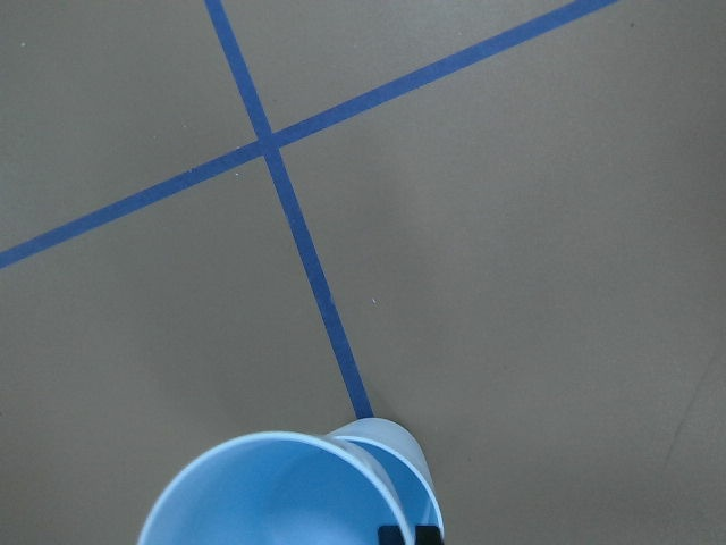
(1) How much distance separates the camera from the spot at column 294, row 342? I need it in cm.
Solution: 30.9 centimetres.
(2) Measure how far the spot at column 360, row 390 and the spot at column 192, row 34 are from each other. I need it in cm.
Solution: 24.3 centimetres.
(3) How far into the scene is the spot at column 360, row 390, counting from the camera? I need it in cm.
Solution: 30.2 centimetres.
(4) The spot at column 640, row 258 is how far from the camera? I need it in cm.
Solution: 28.3 centimetres.
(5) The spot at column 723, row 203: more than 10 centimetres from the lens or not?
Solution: Yes.
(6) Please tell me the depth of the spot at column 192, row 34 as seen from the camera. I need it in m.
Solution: 0.328 metres.
